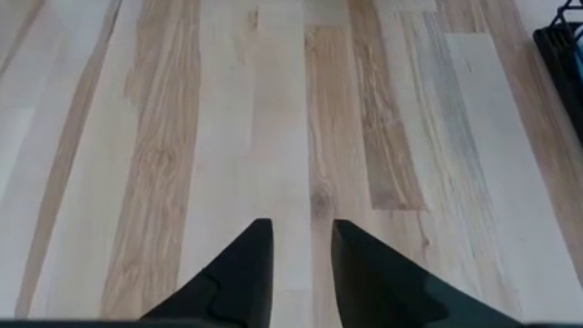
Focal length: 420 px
### Find the depth of the surface at (159,127). In centimeters, please.
32.5 centimetres

### Relative to the camera, is the surface at (136,89) nearer than the surface at (325,233)? (yes/no)
no

### Between the surface at (159,127) and the surface at (325,233), what's the distance (centimeters)?
15.3 centimetres

